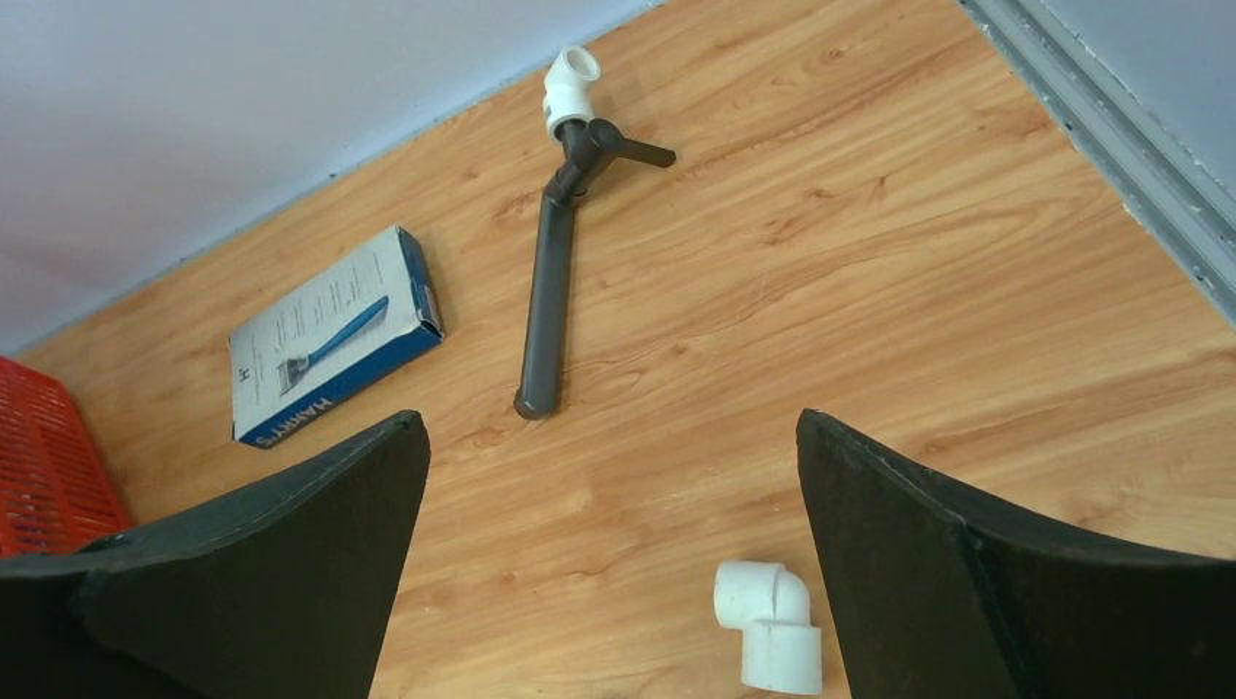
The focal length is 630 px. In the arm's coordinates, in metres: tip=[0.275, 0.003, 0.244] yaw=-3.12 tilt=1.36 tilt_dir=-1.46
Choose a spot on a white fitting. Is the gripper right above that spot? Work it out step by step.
White fitting: at (761, 600)
Where the gripper would land: (767, 555)
Offset right in the image: about 0.001 m
Offset up in the image: about -0.026 m
Image right, in the arm's axes = (cos(yaw), sin(yaw)) = (cos(-3.12), sin(-3.12)) = (-1.000, -0.022)
Image up, in the arm's axes = (-sin(yaw), cos(yaw)) = (0.022, -1.000)
Move = offset right * image right + offset up * image up = 0.001 * (-1.000, -0.022) + (-0.026) * (0.022, -1.000) = (-0.002, 0.026) m
Goal = tip + move = (0.275, 0.003) + (-0.002, 0.026) = (0.273, 0.029) m
Length of the move = sqrt((-0.002)^2 + 0.026^2) = 0.026 m
Lined up (within 0.02 m)? 0.026 >= 0.02, so no
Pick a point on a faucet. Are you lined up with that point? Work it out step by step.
Faucet: at (589, 137)
Where the gripper would land: (767, 555)
Offset right in the image: about -0.078 m
Offset up in the image: about 0.274 m
Image right, in the arm's axes = (cos(yaw), sin(yaw)) = (cos(-3.12), sin(-3.12)) = (-1.000, -0.022)
Image up, in the arm's axes = (-sin(yaw), cos(yaw)) = (0.022, -1.000)
Move = offset right * image right + offset up * image up = -0.078 * (-1.000, -0.022) + 0.274 * (0.022, -1.000) = (0.084, -0.272) m
Goal = tip + move = (0.275, 0.003) + (0.084, -0.272) = (0.359, -0.269) m
Length of the move = sqrt(0.084^2 + (-0.272)^2) = 0.285 m
Lined up (within 0.02 m)? 0.285 >= 0.02, so no
